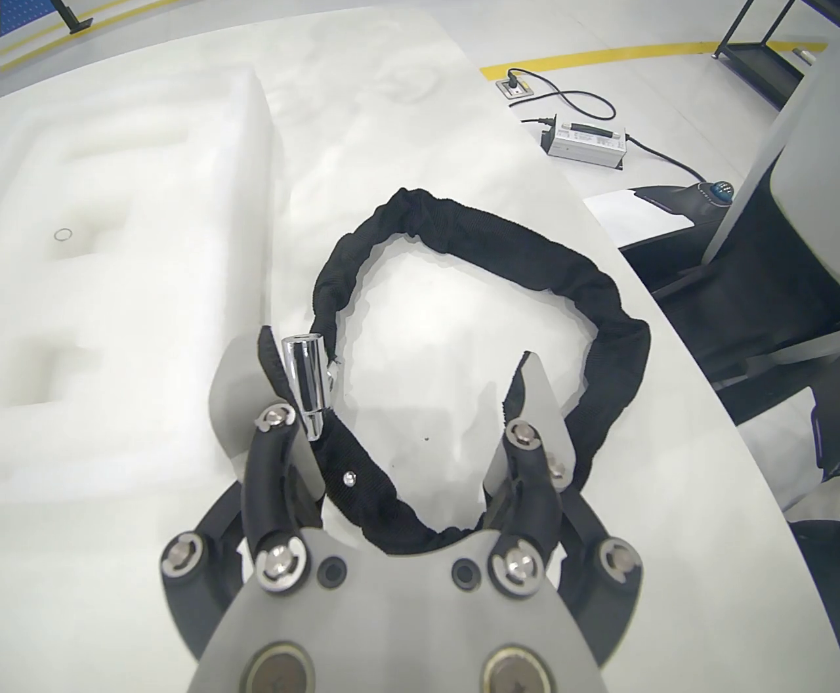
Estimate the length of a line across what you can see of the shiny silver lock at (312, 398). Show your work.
True span ~ 4.7 cm
Edges: (300, 335), (320, 435)
Span in the image = sqrt((320 - 300)**2 + (435 - 335)**2) = 102 px
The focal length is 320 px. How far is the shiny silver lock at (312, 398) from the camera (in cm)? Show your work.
Depth = focal length * true span / span in the image = 320 * 4.7 / 102 = 14.7 cm
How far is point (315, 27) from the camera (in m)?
0.342
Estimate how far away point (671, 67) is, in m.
1.339
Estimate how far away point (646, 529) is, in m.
0.153
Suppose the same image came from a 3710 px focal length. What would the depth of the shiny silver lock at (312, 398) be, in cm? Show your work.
Depth = focal length * true span / span in the image = 3710 * 4.7 / 102 = 171.0 cm
